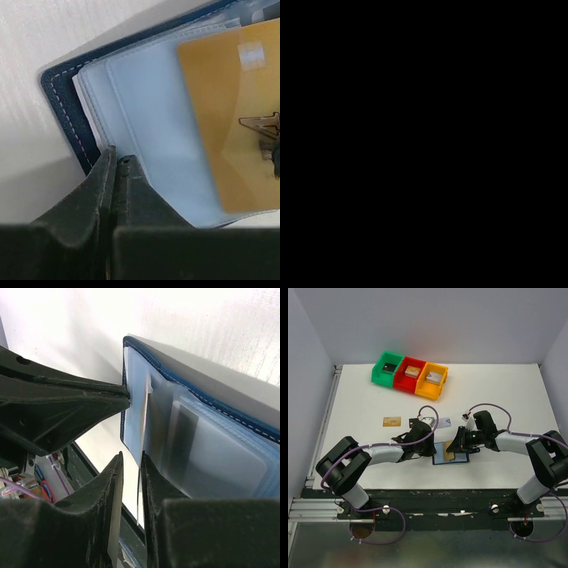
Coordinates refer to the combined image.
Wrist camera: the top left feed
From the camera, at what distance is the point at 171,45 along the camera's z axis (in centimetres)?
13.6

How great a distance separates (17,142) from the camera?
0.138 metres

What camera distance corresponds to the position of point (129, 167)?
12.1 cm

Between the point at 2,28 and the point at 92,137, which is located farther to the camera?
the point at 92,137

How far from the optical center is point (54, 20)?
132 millimetres

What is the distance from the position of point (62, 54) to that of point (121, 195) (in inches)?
2.60

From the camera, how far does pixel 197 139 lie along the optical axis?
15.2cm

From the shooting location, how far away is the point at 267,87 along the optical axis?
13.2 cm

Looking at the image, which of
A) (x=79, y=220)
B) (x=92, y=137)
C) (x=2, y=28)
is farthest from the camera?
(x=92, y=137)

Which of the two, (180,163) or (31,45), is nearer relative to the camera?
(31,45)

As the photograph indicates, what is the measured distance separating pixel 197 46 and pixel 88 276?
0.099 meters

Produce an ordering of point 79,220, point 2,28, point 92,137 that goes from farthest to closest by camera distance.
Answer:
1. point 92,137
2. point 2,28
3. point 79,220

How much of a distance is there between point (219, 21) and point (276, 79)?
0.100 feet

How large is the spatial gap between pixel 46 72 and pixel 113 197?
0.063 m

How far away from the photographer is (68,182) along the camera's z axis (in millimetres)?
151

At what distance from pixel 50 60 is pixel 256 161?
0.090m

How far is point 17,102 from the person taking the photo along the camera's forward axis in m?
0.134

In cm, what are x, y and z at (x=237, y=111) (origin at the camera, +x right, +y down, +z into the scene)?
(3.8, -1.1, 14.0)

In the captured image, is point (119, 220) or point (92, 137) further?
point (92, 137)

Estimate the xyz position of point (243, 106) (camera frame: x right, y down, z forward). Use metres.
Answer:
(0.039, -0.013, 0.138)

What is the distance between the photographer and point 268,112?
0.136 metres

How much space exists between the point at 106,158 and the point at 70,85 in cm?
3.2

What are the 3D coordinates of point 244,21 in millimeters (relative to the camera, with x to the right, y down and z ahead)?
(40, -45, 136)
